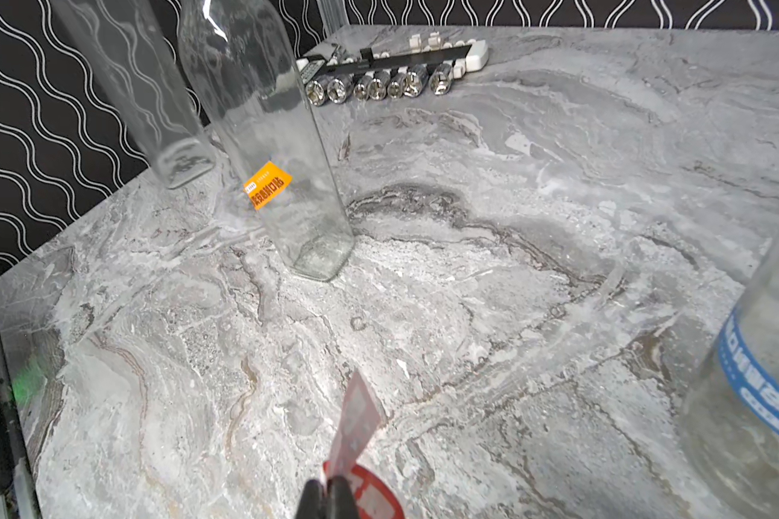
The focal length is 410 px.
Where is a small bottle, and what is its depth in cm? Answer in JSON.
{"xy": [232, 33], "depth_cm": 22.7}
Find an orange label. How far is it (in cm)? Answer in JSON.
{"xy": [264, 186], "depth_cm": 28.5}
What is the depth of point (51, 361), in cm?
39.4
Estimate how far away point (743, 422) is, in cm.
15.1
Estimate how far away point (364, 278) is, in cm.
34.1
